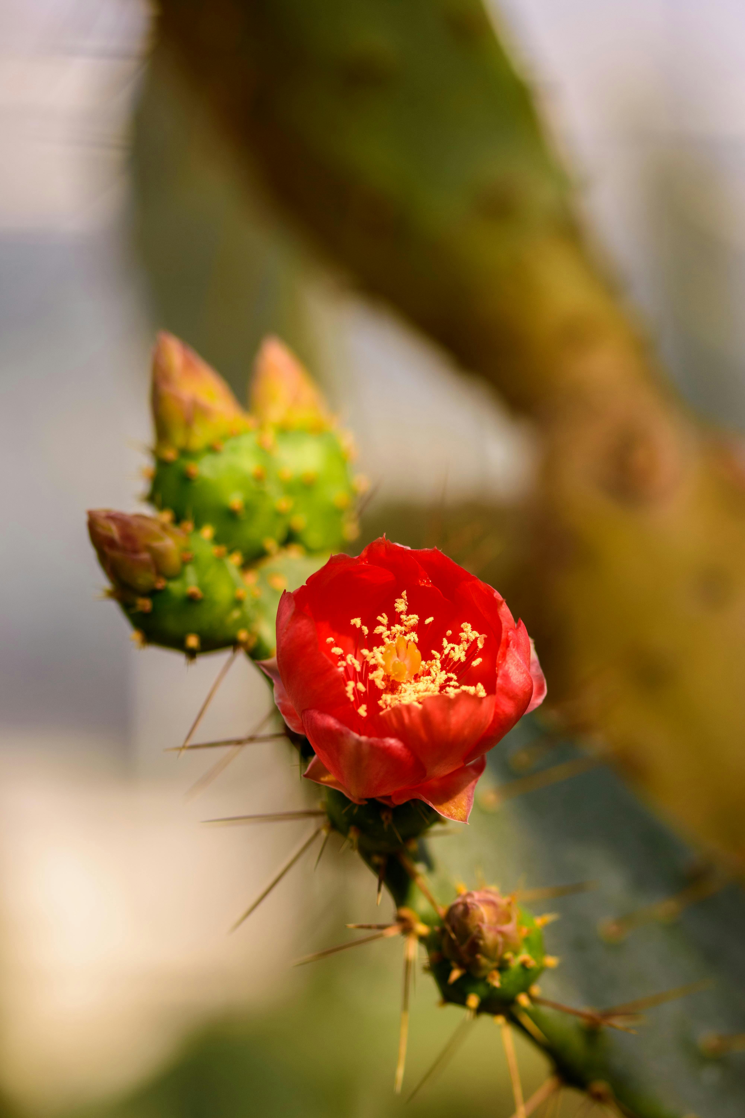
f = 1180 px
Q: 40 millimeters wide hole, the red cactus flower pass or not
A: no
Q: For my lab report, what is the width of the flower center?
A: approx. 28 millimeters
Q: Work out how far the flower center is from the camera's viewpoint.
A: approx. 234 millimeters
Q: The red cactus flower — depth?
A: approx. 231 millimeters
